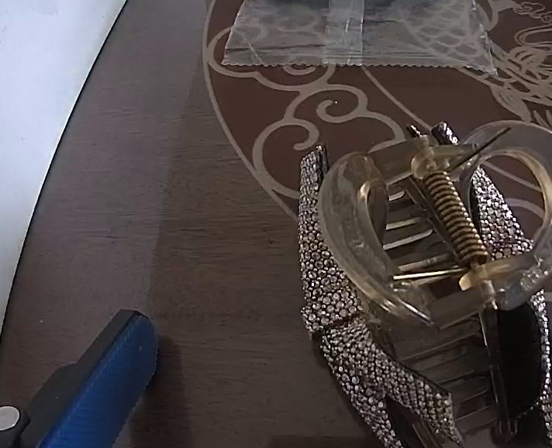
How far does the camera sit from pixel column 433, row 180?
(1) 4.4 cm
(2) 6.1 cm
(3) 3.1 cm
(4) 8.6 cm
(4)
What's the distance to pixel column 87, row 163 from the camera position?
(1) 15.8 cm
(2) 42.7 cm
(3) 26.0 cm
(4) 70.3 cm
(1)
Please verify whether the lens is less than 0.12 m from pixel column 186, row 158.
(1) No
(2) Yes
(1)
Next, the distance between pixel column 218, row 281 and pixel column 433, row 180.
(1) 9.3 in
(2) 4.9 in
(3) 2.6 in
(3)
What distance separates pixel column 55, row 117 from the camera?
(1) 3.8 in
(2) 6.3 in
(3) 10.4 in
(2)
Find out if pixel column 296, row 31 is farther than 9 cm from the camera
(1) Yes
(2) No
(1)
